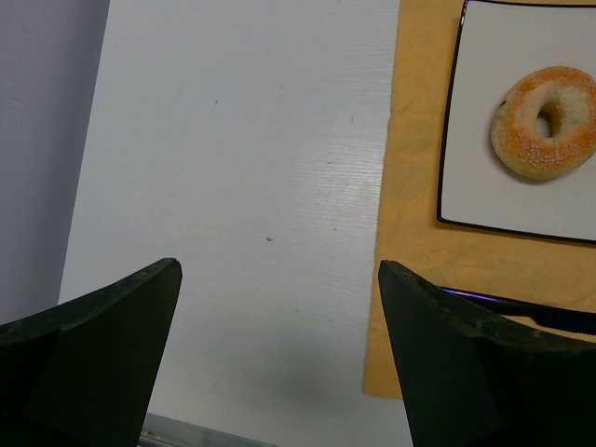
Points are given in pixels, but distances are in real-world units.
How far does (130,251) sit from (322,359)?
0.249m

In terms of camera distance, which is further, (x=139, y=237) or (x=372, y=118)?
(x=139, y=237)

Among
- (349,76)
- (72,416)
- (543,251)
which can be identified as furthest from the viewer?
(349,76)

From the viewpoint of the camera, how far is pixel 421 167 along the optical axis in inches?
14.14

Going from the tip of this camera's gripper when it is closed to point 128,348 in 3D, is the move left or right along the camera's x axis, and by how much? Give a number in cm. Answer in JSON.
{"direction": "left", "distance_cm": 4.2}

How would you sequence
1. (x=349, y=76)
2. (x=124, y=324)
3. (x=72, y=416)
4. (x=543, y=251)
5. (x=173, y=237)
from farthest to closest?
(x=173, y=237)
(x=349, y=76)
(x=543, y=251)
(x=124, y=324)
(x=72, y=416)

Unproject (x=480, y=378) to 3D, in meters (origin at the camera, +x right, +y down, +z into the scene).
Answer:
(0.037, 0.030, 0.071)

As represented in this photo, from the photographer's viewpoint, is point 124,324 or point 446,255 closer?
point 124,324

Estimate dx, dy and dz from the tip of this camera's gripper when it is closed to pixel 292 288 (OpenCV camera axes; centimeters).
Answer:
(0.7, 4.7, 23.0)

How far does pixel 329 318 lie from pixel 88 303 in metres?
0.296

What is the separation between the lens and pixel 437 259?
349mm

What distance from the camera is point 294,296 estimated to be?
1.239 feet

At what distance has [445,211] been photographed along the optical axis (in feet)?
1.089

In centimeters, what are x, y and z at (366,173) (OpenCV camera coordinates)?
(7.7, -5.4, 37.3)

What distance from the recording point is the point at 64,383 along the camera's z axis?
3.01 inches

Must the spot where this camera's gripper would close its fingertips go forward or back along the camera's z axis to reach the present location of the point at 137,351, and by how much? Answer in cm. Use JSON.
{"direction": "back", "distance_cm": 3.8}

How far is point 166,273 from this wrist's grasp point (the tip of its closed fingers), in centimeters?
4.3

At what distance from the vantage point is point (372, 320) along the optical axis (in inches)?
14.03

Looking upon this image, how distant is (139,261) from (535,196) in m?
0.414

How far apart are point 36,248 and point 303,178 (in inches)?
13.32

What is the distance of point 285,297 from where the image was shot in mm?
380

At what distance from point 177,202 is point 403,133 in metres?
0.257

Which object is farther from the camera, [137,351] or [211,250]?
[211,250]

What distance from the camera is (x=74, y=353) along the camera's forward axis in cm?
7.9

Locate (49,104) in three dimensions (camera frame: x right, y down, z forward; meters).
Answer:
(-0.292, -0.148, 0.438)

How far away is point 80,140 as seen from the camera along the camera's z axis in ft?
1.493

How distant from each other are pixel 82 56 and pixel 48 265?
10.57 inches
